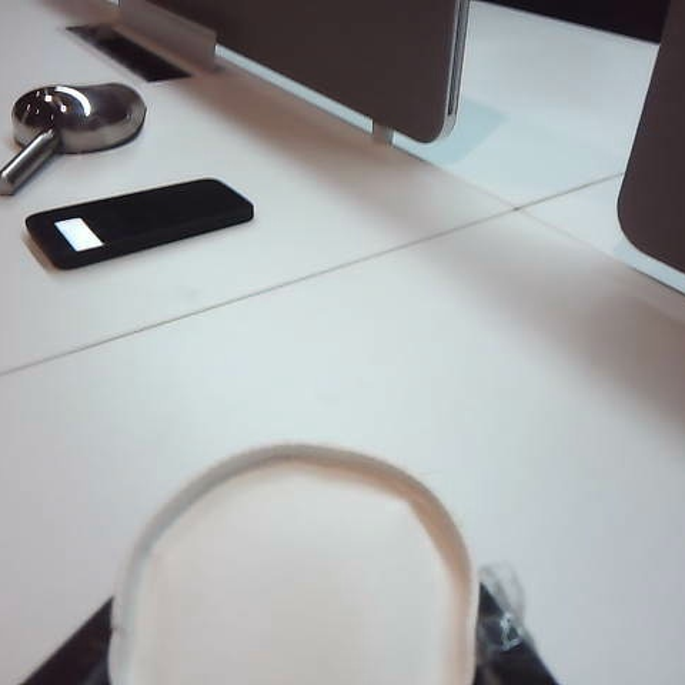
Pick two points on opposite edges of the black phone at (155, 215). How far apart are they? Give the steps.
Physical size ≈ 16.5 cm
Edges: (37, 245), (239, 194)
Size in pixels = sqrt((239 - 37)^2 + (245 - 194)^2) = 208 px
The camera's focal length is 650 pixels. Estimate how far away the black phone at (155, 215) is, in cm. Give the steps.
Distance = focal length * physical size / size in pixels = 650 * 16.5 / 208 = 51.6 cm
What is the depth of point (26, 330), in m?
0.413
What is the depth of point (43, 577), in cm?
27.6
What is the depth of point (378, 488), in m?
0.108
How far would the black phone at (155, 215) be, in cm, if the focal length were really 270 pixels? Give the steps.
Distance = focal length * physical size / size in pixels = 270 * 16.5 / 208 = 21.4 cm
